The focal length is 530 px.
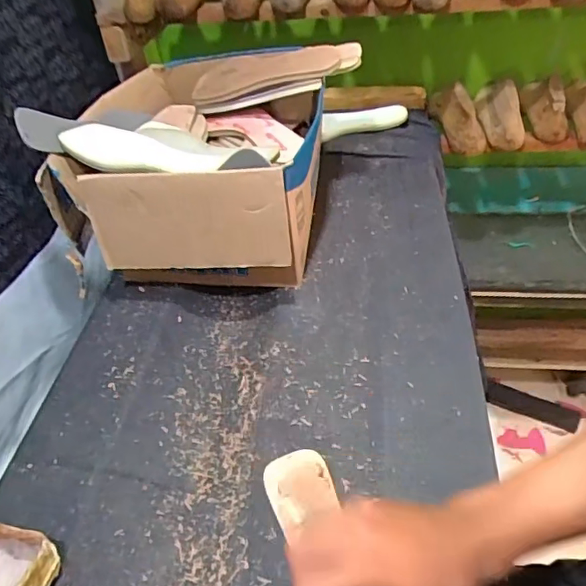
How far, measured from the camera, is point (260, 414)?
54.8 cm

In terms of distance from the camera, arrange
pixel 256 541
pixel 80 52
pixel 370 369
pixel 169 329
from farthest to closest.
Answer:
pixel 80 52 > pixel 169 329 > pixel 370 369 > pixel 256 541

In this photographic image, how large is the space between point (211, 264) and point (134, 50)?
55.3 cm

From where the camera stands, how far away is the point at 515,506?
0.365 meters

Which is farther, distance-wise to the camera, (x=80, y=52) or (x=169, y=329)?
(x=80, y=52)

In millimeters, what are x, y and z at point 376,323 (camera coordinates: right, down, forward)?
(99, 36, 628)

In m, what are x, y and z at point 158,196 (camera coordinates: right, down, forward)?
(-0.151, -0.108, 0.589)

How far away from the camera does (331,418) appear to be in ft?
1.752

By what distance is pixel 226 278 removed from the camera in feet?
2.258

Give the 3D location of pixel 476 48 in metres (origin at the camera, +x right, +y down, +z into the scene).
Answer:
(0.435, -0.578, 1.246)

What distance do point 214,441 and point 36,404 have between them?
0.487 m

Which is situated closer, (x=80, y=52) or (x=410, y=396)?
(x=410, y=396)

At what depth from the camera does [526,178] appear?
128.6 cm

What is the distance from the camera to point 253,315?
69.2 centimetres

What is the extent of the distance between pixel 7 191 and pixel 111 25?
0.358 meters

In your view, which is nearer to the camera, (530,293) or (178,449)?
(178,449)

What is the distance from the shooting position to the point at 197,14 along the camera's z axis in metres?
0.879

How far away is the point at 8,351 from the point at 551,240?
1.043 meters

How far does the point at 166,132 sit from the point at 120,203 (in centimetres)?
17.2

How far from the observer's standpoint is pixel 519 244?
1104 mm

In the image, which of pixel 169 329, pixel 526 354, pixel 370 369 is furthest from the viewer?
pixel 526 354

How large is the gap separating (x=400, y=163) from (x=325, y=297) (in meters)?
0.346

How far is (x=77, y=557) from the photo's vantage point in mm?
460
